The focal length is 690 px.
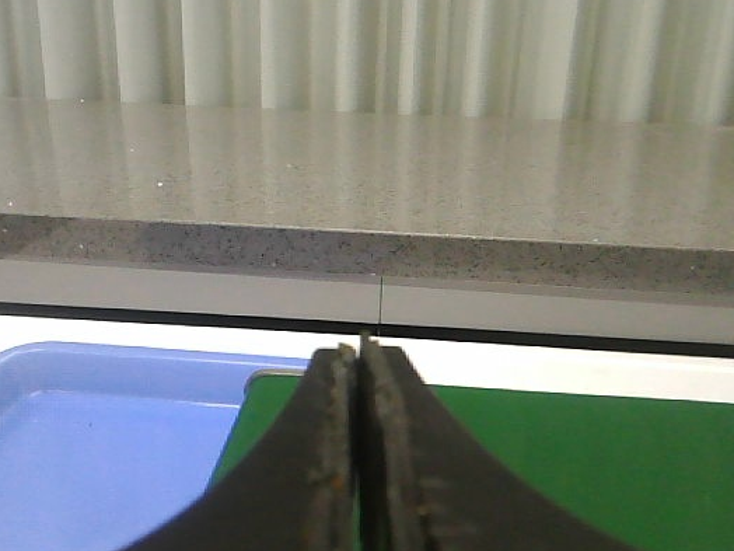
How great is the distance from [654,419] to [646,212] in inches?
12.33

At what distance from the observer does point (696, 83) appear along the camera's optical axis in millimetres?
1030

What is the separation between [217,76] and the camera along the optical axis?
1.129 metres

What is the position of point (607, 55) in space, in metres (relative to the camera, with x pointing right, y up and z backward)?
(0.362, 0.332, -1.030)

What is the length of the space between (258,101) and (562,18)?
1.628 ft

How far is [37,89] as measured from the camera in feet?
3.766

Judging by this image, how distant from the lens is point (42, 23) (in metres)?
1.086

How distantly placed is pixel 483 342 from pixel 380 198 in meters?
0.168

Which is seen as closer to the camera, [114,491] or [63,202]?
[114,491]

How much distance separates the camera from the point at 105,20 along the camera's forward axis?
1.113m

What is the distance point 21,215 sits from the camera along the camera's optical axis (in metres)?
0.582

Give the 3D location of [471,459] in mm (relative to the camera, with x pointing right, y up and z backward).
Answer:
(12, -21, -80)

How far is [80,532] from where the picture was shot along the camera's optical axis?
380 millimetres

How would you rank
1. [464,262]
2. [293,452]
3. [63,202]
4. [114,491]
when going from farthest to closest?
[63,202], [464,262], [114,491], [293,452]

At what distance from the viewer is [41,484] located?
413mm

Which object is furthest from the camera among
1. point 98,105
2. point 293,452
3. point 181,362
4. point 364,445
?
point 98,105

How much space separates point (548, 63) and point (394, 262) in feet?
1.996

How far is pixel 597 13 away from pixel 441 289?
64.7 centimetres

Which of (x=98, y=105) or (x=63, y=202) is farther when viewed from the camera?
(x=98, y=105)

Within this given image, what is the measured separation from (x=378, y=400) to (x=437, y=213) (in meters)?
0.529

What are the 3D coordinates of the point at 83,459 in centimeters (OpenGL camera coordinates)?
(-17.7, -11.4, -43.5)

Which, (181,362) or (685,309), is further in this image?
(685,309)

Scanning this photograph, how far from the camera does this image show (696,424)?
37.1 cm
